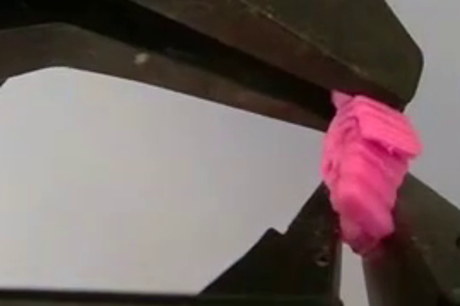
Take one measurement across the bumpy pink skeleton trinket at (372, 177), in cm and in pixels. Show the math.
Physical span ~ 1.3 cm
Edges: (322, 161), (400, 187)
Apparent span = sqrt((400 - 322)**2 + (187 - 161)**2) = 82 px
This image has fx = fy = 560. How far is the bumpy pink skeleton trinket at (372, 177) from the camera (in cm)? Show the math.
Distance = focal length * physical span / apparent span = 560 * 1.3 / 82 = 8.9 cm
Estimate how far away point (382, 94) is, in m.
0.092
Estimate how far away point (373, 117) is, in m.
0.093
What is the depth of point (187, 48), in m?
0.095
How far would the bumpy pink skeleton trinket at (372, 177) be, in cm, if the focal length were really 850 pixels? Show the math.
Distance = focal length * physical span / apparent span = 850 * 1.3 / 82 = 13.5 cm
